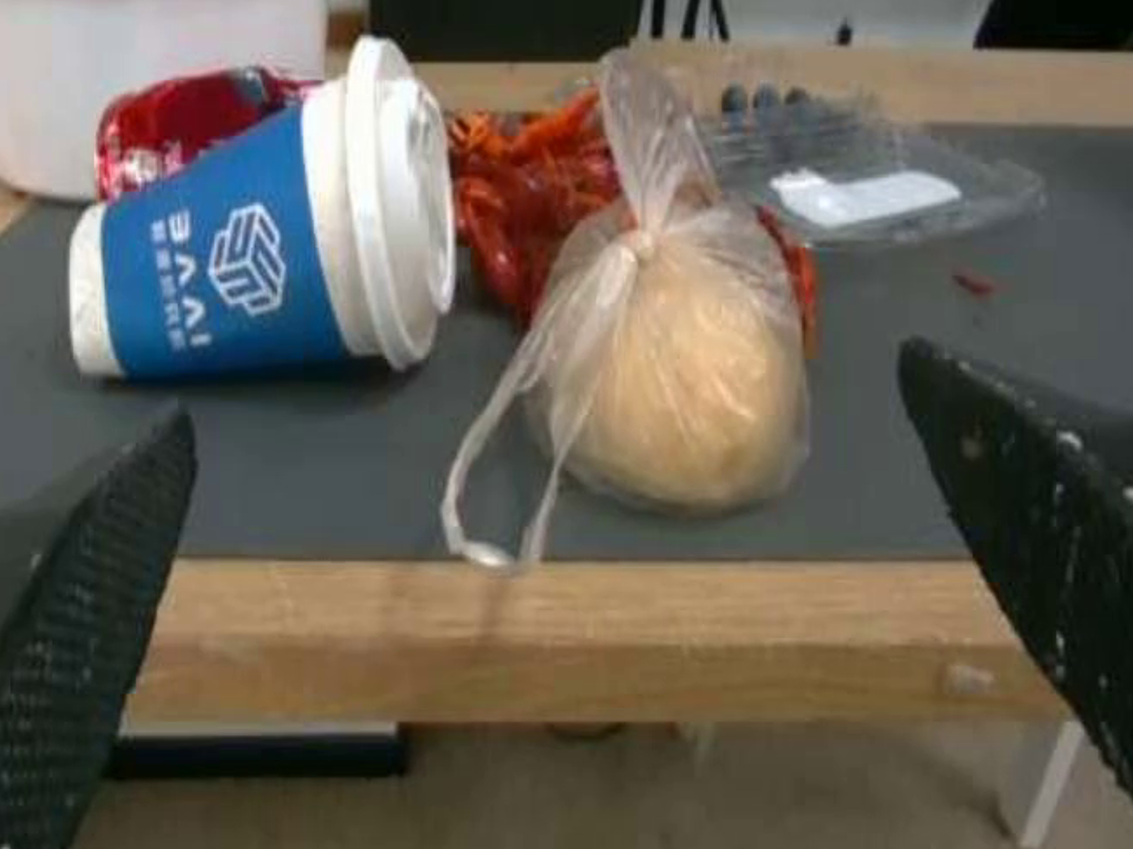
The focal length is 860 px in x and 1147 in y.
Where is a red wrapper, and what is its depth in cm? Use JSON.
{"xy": [159, 128], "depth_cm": 35.9}
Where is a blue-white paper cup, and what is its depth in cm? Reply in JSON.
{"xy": [298, 244], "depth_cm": 27.5}
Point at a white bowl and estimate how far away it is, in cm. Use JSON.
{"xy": [67, 18], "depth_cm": 38.8}
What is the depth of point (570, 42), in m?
0.73
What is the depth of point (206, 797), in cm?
113.7
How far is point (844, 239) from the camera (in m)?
0.41
